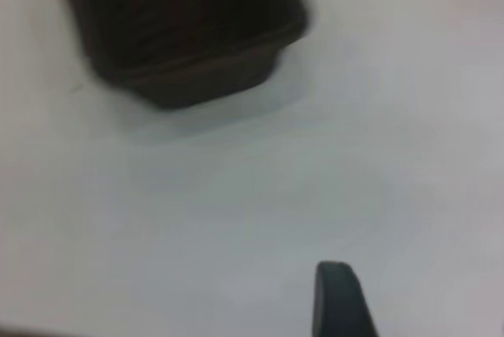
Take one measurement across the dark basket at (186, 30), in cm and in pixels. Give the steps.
Physical size ~ 18.2 cm
Edge pixels: (80, 31), (303, 31)
Size in pixels = 303 - 80 = 223 px
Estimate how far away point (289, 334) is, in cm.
42.0
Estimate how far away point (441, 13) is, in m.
0.57
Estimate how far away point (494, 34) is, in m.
0.56
